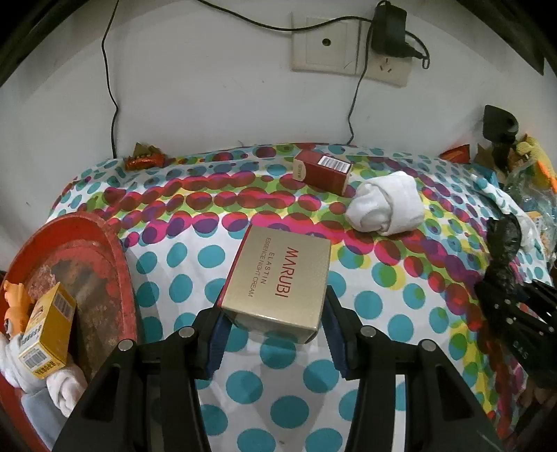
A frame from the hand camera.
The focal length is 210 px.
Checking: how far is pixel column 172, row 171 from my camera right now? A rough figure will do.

Around 10 inches

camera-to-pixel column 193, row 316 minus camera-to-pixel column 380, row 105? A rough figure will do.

Around -4 inches

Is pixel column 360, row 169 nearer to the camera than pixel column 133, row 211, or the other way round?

Pixel column 133, row 211

